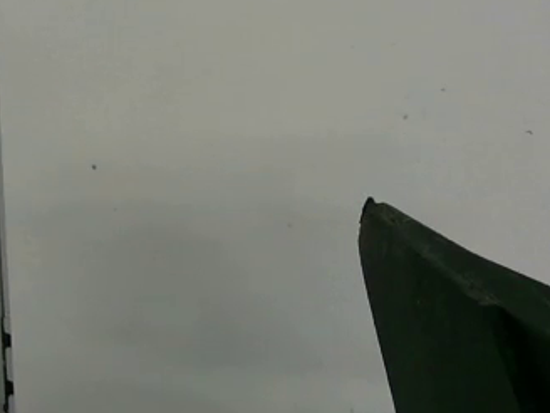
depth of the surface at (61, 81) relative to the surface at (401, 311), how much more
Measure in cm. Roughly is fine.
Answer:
The surface at (61, 81) sits 21 centimetres further back.
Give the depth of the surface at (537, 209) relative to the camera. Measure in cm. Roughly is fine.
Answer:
I'd say 28 centimetres.
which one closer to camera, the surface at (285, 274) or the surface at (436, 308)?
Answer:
The surface at (436, 308) is closest.
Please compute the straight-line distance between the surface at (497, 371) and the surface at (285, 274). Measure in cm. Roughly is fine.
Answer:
Somewhere around 22 centimetres.
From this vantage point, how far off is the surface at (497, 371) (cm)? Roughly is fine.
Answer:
The surface at (497, 371) sits about 9 centimetres away.
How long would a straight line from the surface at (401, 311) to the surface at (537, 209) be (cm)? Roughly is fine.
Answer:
The distance is about 17 centimetres.
